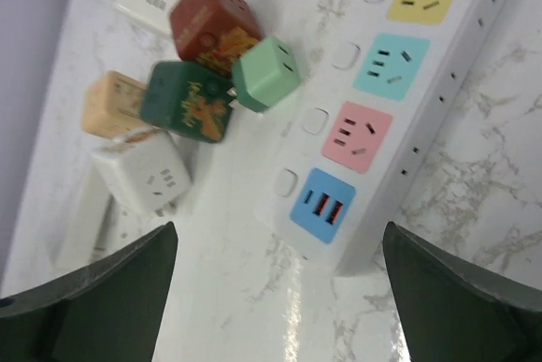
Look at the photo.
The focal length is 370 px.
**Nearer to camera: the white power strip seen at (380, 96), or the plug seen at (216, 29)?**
The white power strip

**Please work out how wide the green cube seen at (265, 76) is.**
5.4 cm

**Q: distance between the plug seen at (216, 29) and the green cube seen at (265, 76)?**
6.2 cm

